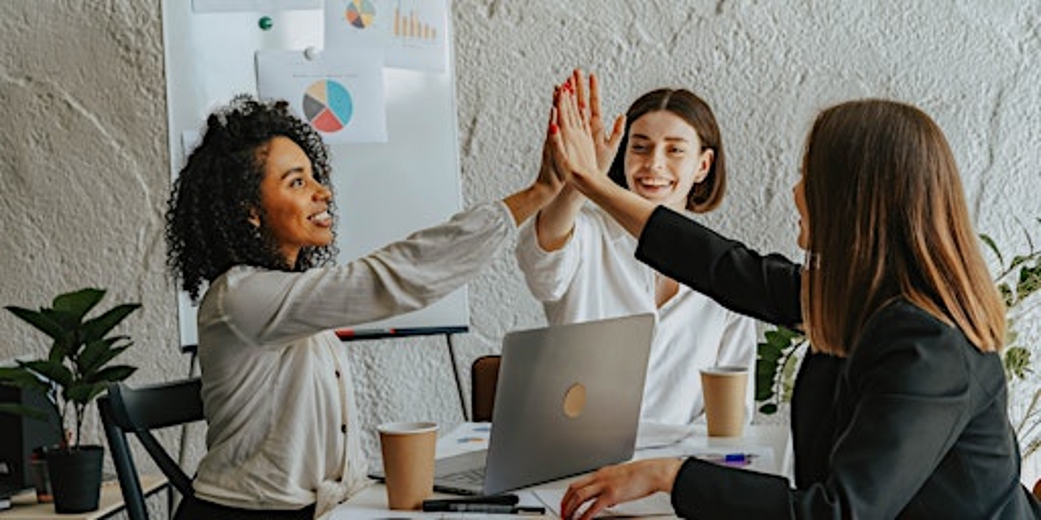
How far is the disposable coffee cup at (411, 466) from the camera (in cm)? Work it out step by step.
Edges: (408, 422), (408, 510)
Actual span ~ 10.4 cm
Span in the image = 510 - 422 = 88 px
Focal length ~ 1310 px
Depth = focal length * actual span / span in the image = 1310 * 10.4 / 88 = 154.8 cm
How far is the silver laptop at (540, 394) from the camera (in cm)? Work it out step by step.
Edges: (436, 485), (653, 316)
Actual span ~ 35.6 cm
Span in the image = sqrt((653 - 436)**2 + (485 - 316)**2) = 275 px
Depth = focal length * actual span / span in the image = 1310 * 35.6 / 275 = 169.6 cm
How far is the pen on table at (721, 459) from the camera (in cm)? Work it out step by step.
Edges: (695, 456), (755, 456)
Actual span ~ 8.4 cm
Span in the image = 755 - 695 = 60 px
Depth = focal length * actual span / span in the image = 1310 * 8.4 / 60 = 183.4 cm
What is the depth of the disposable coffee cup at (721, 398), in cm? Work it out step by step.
Edges: (725, 366), (725, 437)
Actual span ~ 10.8 cm
Span in the image = 437 - 366 = 71 px
Depth = focal length * actual span / span in the image = 1310 * 10.8 / 71 = 199.3 cm
